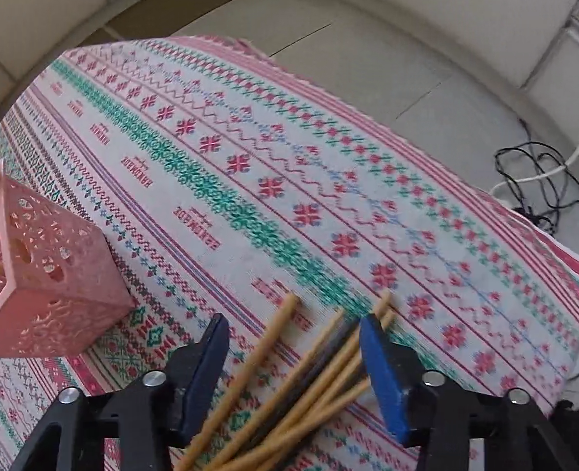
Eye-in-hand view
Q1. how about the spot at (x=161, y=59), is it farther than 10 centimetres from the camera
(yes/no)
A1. Yes.

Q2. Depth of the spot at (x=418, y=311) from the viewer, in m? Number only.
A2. 0.161

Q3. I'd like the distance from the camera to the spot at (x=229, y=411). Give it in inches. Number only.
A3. 6.0

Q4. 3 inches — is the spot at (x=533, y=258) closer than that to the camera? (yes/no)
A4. No.

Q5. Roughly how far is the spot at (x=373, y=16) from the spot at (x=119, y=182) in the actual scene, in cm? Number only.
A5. 74.9

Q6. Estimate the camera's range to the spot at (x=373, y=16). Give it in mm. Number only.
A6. 611

